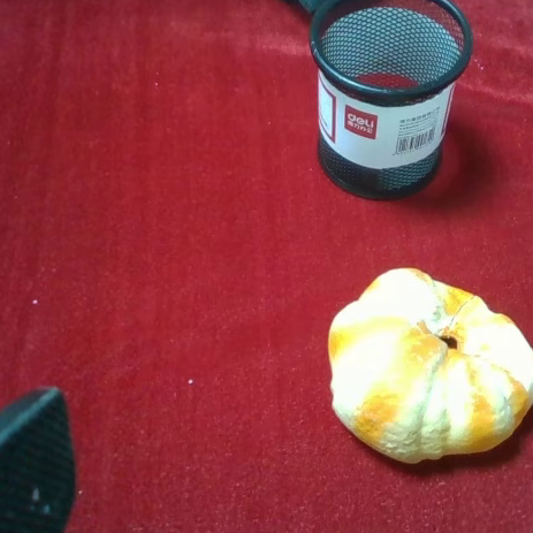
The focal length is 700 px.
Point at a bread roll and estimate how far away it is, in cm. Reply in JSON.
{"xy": [433, 365], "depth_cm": 34.0}
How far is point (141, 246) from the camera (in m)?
0.43
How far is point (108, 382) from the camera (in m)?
0.39
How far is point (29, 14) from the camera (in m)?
0.54
